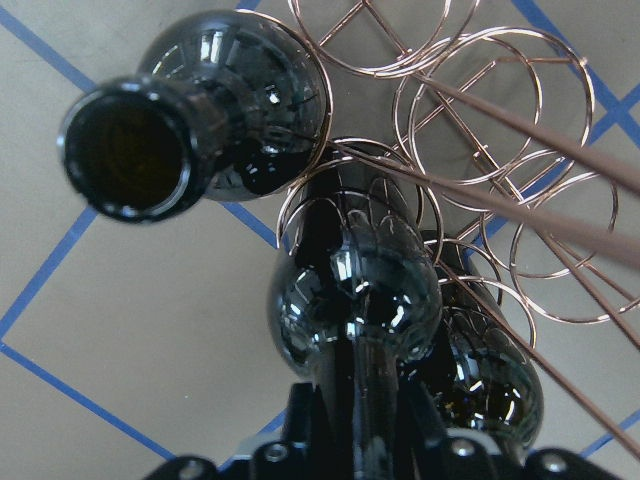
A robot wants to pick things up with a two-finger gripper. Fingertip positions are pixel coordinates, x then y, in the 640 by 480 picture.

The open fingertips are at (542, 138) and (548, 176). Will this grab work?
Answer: No

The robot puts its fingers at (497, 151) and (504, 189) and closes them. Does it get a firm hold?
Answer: Yes

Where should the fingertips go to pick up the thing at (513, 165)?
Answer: [[492, 151], [509, 190]]

